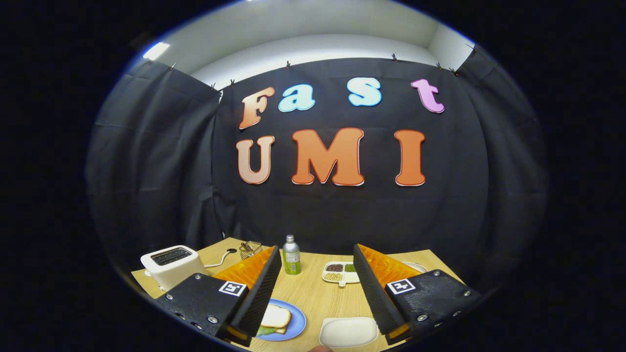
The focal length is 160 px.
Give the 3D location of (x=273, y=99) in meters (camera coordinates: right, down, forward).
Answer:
(-0.309, -0.654, 0.930)

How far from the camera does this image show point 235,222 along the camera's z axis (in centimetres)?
107.7

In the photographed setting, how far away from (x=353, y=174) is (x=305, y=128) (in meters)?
0.389

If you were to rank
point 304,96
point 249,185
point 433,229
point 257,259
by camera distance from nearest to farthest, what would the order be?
1. point 257,259
2. point 433,229
3. point 304,96
4. point 249,185

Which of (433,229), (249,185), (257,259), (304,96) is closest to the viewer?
(257,259)

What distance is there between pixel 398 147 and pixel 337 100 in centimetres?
44.9

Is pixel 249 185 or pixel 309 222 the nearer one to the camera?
pixel 309 222

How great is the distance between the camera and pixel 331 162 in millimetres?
798

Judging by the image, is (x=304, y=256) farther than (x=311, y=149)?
No

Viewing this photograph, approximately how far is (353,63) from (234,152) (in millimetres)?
1095

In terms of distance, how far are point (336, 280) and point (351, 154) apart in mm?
643

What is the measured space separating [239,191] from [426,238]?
1.209 m

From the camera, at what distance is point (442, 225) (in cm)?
63.7

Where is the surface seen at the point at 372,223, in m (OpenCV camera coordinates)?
(0.275, 0.239, 0.751)

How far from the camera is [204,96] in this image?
0.965 meters

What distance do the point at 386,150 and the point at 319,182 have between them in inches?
15.25

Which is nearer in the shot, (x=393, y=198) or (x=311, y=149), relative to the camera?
(x=393, y=198)

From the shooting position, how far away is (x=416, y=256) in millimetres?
569

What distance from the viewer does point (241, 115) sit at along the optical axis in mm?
1013

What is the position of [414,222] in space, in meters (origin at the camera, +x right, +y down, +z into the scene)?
(0.492, 0.236, 0.688)

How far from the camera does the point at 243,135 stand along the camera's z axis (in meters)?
0.994

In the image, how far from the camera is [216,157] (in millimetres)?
1073

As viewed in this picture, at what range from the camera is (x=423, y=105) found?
2.144 ft
